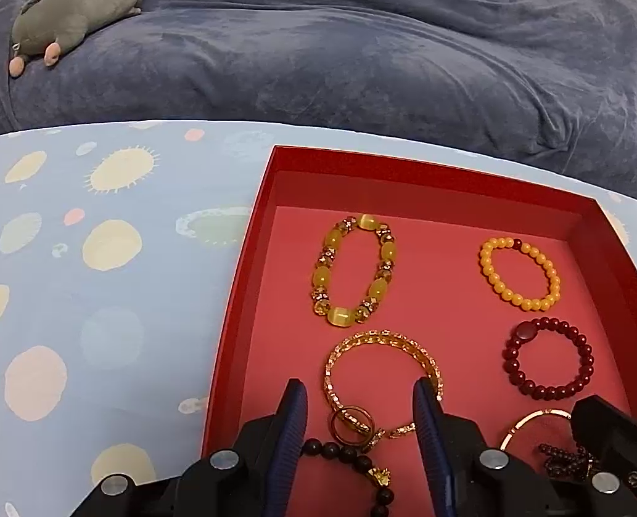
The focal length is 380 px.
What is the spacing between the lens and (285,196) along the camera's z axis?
0.255 m

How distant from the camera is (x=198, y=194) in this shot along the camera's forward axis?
0.273 meters

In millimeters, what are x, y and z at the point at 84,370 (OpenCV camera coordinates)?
(-130, 57, 173)

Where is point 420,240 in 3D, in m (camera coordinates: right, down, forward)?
(0.069, -0.013, 0.251)

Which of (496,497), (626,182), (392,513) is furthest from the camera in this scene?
(626,182)

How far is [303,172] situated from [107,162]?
0.194 m

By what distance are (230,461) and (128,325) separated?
0.493 feet

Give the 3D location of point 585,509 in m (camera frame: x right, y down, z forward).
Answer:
(0.054, 0.051, 0.050)

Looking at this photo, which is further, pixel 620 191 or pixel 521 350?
pixel 620 191

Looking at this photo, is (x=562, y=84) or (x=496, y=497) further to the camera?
(x=562, y=84)

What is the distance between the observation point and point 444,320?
0.686 feet

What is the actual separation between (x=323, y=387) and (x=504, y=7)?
1172mm

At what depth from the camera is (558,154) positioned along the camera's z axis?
2.335 ft

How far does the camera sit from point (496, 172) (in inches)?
12.86

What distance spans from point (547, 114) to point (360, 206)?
68.8 centimetres

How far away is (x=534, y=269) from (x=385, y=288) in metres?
0.120

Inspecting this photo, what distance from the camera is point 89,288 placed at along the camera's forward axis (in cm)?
20.9

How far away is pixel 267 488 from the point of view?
7.0cm

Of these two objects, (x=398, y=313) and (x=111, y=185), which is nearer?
(x=398, y=313)

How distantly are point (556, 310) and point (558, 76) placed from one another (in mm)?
883

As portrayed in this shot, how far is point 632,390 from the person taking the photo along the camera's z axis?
0.168 m

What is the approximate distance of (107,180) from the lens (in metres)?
0.281

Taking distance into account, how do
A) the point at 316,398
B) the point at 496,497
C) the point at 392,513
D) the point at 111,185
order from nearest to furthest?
1. the point at 496,497
2. the point at 392,513
3. the point at 316,398
4. the point at 111,185
